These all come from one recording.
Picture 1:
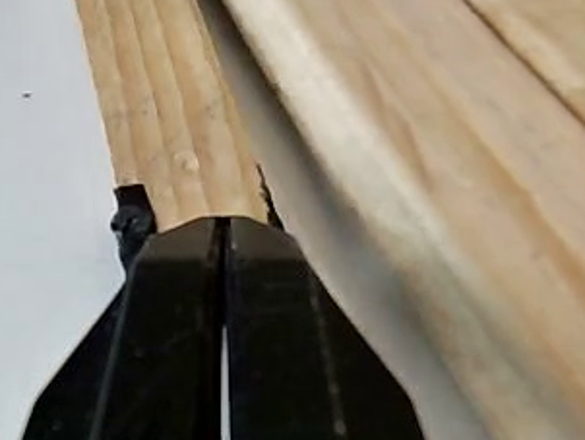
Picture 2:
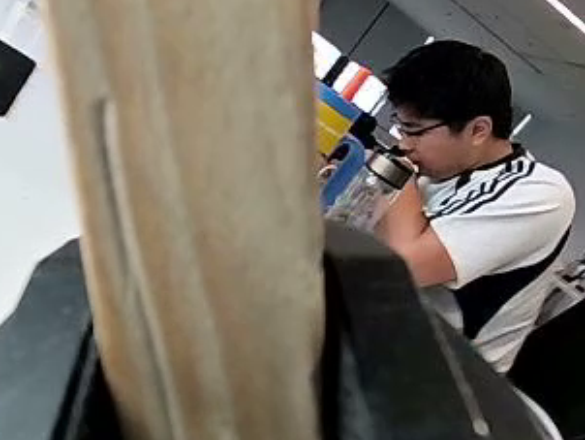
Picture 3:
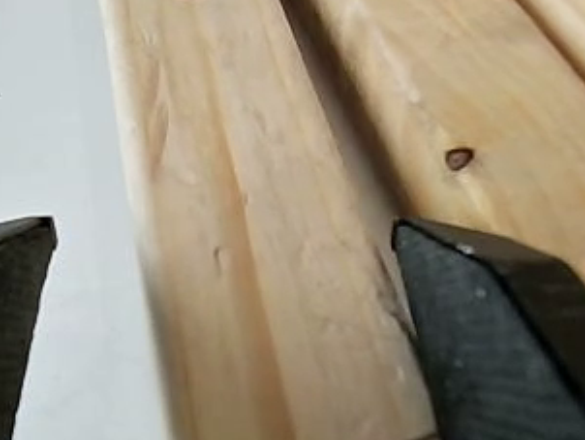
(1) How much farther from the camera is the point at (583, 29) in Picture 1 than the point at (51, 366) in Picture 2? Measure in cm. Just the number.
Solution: 5.1
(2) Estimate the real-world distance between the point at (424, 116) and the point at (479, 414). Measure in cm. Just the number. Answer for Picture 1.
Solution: 4.5
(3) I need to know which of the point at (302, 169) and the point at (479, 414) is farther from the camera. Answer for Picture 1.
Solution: point at (302, 169)
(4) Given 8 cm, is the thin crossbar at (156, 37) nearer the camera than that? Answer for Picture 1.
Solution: no
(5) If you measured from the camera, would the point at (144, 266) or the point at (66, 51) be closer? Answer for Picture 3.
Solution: point at (144, 266)
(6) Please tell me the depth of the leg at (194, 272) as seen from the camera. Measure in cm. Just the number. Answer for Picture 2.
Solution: 5.9
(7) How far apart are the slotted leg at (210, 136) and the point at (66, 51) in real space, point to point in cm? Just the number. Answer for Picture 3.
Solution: 6.0
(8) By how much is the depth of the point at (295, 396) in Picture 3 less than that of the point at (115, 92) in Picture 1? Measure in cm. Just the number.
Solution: 2.8
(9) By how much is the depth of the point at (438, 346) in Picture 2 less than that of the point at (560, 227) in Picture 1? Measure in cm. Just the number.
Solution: 2.2
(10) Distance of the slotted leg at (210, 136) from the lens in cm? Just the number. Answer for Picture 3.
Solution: 9.5
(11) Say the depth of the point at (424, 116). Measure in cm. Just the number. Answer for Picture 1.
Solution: 9.5
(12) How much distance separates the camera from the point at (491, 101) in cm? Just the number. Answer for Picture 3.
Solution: 10.8
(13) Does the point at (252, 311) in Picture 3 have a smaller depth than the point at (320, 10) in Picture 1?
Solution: yes
